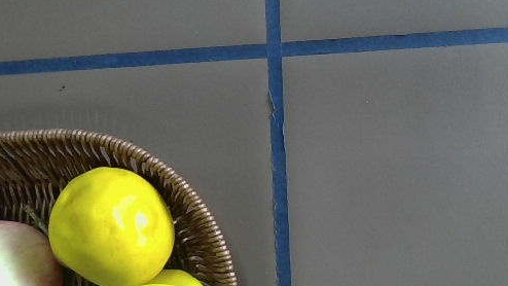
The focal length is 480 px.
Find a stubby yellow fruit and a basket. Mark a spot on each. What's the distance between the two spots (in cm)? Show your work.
Stubby yellow fruit: at (111, 229), depth: about 27.1 cm
Basket: at (25, 167), depth: about 33.2 cm
Gap in the image plane: about 9.3 cm
Depth gap = 33.2 - 27.1 = 6.1 cm
Distance = sqrt(gap in the image plane^2 + depth gap^2) = sqrt(9.3^2 + 6.1^2) = 11.1 cm
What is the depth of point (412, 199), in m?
0.336
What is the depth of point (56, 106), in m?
0.353
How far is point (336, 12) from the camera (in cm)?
33.1
